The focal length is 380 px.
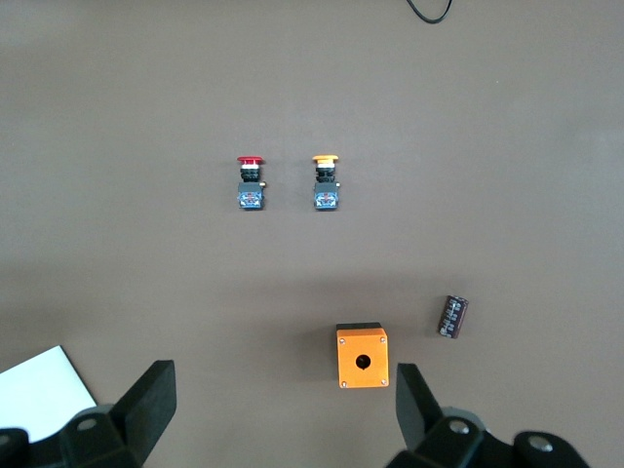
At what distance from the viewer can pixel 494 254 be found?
0.593 meters

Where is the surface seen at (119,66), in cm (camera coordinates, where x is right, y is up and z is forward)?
(-30.5, 26.4, 58.4)

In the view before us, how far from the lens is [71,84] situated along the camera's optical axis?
0.588 metres

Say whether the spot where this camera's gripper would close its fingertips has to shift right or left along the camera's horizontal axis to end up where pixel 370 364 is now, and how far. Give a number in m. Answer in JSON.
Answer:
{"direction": "right", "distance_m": 0.093}

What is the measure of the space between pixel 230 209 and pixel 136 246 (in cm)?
16.6

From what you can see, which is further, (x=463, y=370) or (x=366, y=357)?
(x=463, y=370)

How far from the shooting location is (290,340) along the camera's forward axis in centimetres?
61.3

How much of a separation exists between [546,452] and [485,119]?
57.5 cm

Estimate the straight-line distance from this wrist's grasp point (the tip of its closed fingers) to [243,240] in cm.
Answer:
45.3

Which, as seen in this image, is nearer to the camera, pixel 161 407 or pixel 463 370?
pixel 161 407

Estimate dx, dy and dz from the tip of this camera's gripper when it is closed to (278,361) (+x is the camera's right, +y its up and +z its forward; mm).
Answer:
(-48, -146, 453)

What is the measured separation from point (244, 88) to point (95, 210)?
30.9 cm

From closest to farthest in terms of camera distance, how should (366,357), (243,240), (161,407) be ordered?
1. (161,407)
2. (366,357)
3. (243,240)

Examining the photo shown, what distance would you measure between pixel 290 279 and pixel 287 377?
16.4 cm

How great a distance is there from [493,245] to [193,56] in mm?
554

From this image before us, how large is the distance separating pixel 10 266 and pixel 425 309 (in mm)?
682

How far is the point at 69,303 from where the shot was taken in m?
0.617

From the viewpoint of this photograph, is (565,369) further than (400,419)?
Yes

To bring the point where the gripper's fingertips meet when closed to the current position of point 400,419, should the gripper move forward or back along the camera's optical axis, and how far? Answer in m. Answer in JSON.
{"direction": "back", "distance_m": 0.024}

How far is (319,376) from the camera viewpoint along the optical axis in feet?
2.023

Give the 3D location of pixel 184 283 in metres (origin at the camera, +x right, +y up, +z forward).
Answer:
(-0.210, -0.077, 0.610)

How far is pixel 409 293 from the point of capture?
60.2 centimetres

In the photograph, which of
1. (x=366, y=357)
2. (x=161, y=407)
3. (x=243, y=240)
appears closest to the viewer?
(x=161, y=407)

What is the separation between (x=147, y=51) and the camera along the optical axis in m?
0.581

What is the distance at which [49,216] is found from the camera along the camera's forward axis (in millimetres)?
606

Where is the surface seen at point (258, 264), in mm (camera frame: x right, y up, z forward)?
(-89, -47, 605)

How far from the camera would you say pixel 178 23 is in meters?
0.576
